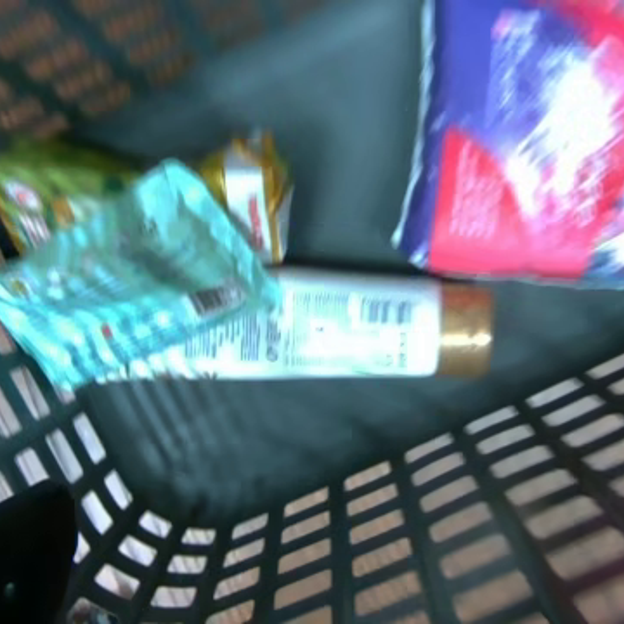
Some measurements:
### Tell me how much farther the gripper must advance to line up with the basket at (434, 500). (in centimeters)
~12.9 cm.

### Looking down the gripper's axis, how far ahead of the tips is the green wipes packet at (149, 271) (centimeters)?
~16.9 cm.

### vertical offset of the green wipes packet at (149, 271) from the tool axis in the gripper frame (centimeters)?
2.4 cm down.

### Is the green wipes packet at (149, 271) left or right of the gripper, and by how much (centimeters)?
9.3 cm to the left.

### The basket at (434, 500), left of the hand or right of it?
Right.

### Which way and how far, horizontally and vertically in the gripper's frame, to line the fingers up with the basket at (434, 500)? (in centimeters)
3.8 cm to the right, 12.4 cm down.

